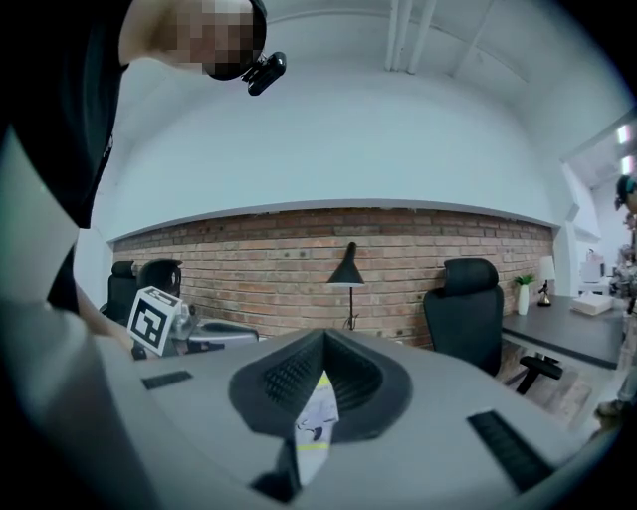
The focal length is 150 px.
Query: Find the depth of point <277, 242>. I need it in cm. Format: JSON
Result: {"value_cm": 79.8}
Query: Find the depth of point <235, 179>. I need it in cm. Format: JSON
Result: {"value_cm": 71.4}
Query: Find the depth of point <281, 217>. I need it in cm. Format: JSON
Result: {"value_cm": 81.2}
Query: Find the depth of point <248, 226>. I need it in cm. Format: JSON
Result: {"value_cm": 82.8}
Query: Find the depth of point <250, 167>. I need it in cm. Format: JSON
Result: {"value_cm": 71.2}
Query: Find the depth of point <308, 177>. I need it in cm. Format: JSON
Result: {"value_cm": 67.1}
